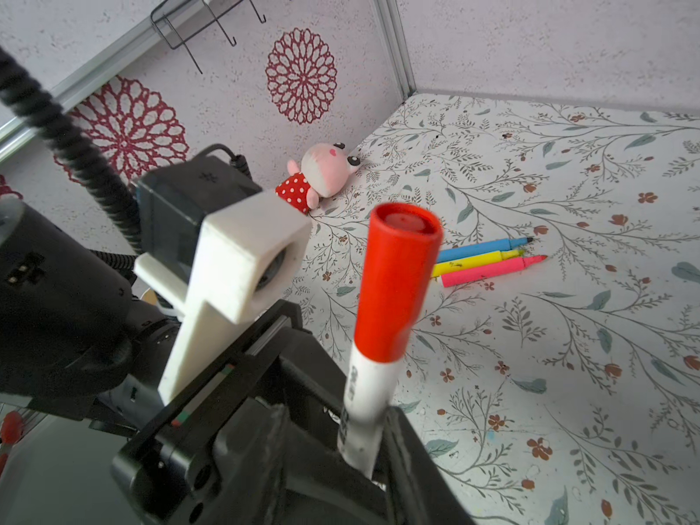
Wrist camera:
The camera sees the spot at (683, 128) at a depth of 14.9 inches.
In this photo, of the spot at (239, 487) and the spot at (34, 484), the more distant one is the spot at (34, 484).
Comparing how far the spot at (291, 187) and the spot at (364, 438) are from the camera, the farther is the spot at (291, 187).
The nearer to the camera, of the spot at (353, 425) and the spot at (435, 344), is the spot at (353, 425).
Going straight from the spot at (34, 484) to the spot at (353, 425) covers 29.7 inches.
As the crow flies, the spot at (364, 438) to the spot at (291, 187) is 20.9 inches.
